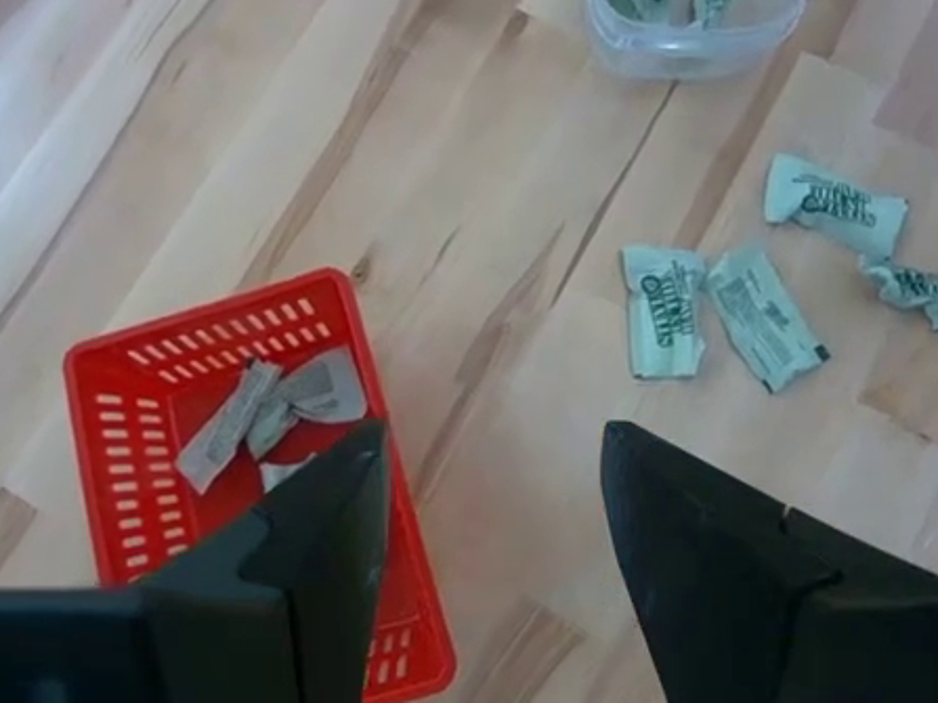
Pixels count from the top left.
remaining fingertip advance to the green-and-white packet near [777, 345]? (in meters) 0.174 meters.
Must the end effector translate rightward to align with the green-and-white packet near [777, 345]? Yes.
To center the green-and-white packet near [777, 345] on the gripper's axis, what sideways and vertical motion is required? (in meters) 0.135 meters to the right; 0.049 meters down.
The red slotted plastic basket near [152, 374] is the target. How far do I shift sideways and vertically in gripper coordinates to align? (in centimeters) 13.0 centimeters to the left; 5.9 centimeters down.
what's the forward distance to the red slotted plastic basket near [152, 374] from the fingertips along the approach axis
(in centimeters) 16.5 centimeters.
